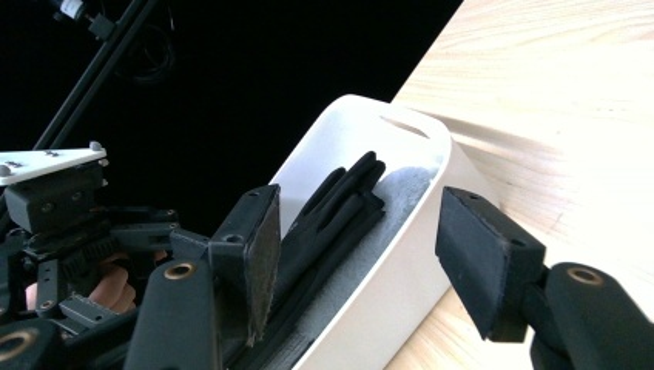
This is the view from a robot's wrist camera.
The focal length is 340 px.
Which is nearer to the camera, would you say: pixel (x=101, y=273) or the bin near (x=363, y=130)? pixel (x=101, y=273)
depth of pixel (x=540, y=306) approx. 6.6 cm
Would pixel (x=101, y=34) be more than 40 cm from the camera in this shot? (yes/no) yes
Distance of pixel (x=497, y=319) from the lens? approx. 7.3 cm
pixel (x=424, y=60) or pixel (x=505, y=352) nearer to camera pixel (x=505, y=352)
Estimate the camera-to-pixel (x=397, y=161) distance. approx. 36.9 cm
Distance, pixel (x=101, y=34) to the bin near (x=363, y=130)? approx. 68.6 cm
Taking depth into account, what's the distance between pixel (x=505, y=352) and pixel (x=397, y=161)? approx. 20.8 cm
